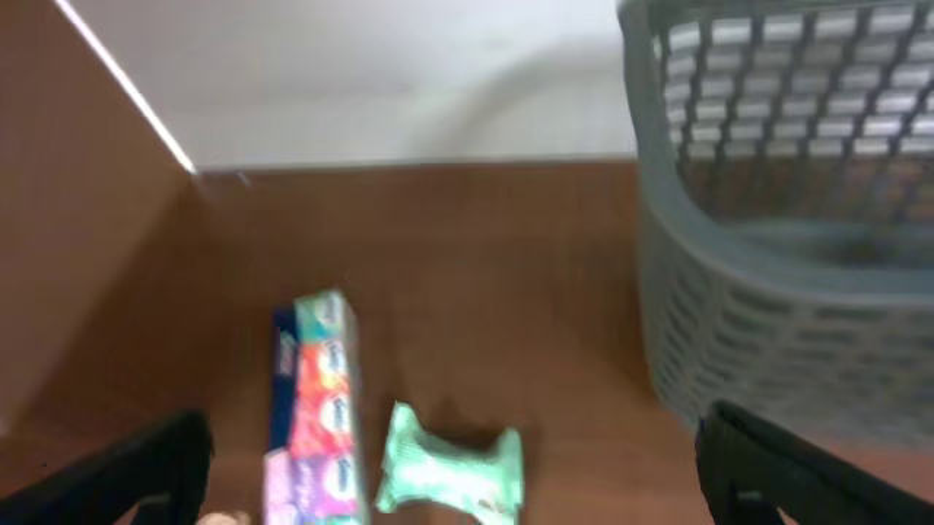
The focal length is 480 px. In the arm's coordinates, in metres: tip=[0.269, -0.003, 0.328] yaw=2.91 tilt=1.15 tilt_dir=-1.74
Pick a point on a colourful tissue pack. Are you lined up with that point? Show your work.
Colourful tissue pack: at (310, 409)
Going straight down, the gripper lands: below the picture
Error right in the picture ~ -0.176 m
Error up in the picture ~ 0.129 m
Picture right, in the arm's axes = (cos(yaw), sin(yaw)) = (cos(2.91), sin(2.91)) = (-0.973, 0.230)
Picture up, in the arm's axes = (-sin(yaw), cos(yaw)) = (-0.230, -0.973)
Move = error right * picture right + error up * picture up = -0.176 * (-0.973, 0.230) + 0.129 * (-0.230, -0.973) = (0.142, -0.166) m
Goal = tip + move = (0.269, -0.003) + (0.142, -0.166) = (0.411, -0.169) m
Distance to move = sqrt(0.142**2 + (-0.166)**2) = 0.218 m
Lined up (within 0.02 m)? 0.218 >= 0.02, so no
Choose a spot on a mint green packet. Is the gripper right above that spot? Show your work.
Mint green packet: at (450, 467)
Going straight down, the gripper lands: below the picture
Error right in the picture ~ -0.050 m
Error up in the picture ~ 0.078 m
Picture right, in the arm's axes = (cos(yaw), sin(yaw)) = (cos(2.91), sin(2.91)) = (-0.973, 0.230)
Picture up, in the arm's axes = (-sin(yaw), cos(yaw)) = (-0.230, -0.973)
Move = error right * picture right + error up * picture up = -0.050 * (-0.973, 0.230) + 0.078 * (-0.230, -0.973) = (0.031, -0.087) m
Goal = tip + move = (0.269, -0.003) + (0.031, -0.087) = (0.300, -0.090) m
Distance to move = sqrt(0.031**2 + (-0.087)**2) = 0.092 m
Lined up (within 0.02 m)? 0.092 >= 0.02, so no
